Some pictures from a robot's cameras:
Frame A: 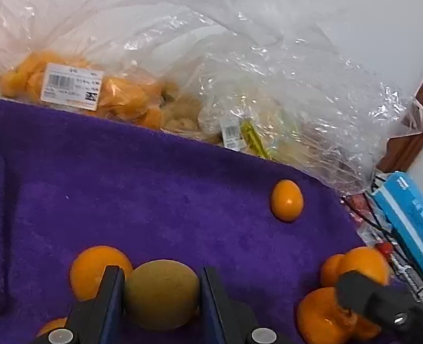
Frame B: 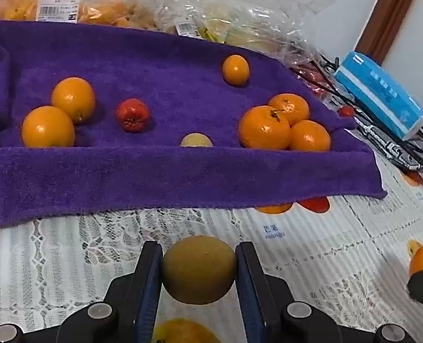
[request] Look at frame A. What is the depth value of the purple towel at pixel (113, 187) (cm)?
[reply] It's 22.5 cm away.
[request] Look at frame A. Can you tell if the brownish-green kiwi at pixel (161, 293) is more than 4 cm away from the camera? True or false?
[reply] true
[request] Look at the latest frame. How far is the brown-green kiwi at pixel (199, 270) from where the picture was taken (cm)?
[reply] Roughly 10.4 cm.
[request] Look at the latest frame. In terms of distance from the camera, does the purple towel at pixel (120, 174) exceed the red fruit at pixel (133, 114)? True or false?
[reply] false
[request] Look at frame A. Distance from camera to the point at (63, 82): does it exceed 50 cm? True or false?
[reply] false
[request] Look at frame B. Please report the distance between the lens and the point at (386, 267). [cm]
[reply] The point at (386, 267) sits about 21.8 cm away.
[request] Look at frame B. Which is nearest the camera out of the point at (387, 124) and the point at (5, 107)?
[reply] The point at (5, 107) sits closer.
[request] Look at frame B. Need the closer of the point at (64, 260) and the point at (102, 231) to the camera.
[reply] The point at (64, 260) is the nearer one.
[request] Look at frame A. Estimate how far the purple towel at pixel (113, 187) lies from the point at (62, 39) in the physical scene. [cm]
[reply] 13.7 cm
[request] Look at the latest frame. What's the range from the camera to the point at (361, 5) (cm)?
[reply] Approximately 59.6 cm.
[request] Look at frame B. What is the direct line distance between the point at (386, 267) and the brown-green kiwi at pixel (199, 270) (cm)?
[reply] About 19.0 cm.
